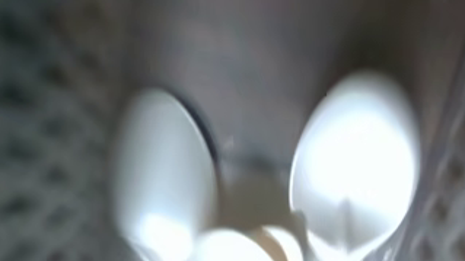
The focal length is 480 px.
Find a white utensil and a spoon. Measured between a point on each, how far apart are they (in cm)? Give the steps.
White utensil: at (163, 165), depth: about 16.4 cm
Spoon: at (357, 155), depth: about 14.9 cm
Offset in the image plane: about 6.3 cm
Depth offset = 16.4 - 14.9 = 1.5 cm
Straight-line distance = sqrt(offset in the image plane^2 + depth offset^2) = sqrt(6.3^2 + 1.5^2) = 6.5 cm
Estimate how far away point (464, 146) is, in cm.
15.8
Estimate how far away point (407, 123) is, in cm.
14.7
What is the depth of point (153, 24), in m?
0.152
